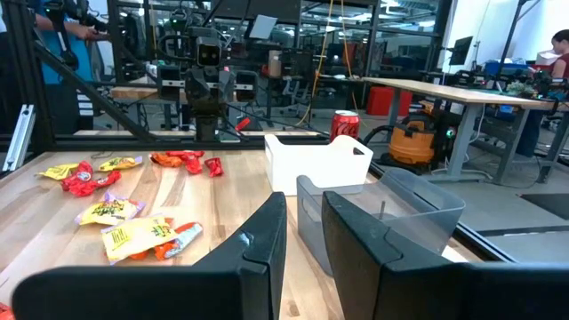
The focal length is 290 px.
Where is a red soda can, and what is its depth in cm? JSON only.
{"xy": [347, 118], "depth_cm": 66.5}
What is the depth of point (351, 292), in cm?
7.8
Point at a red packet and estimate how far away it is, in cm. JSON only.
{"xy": [212, 163], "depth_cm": 61.4}
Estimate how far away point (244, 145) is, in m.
0.757
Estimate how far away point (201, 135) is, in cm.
72.9
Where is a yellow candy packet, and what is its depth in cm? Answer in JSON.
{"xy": [121, 163], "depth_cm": 58.9}
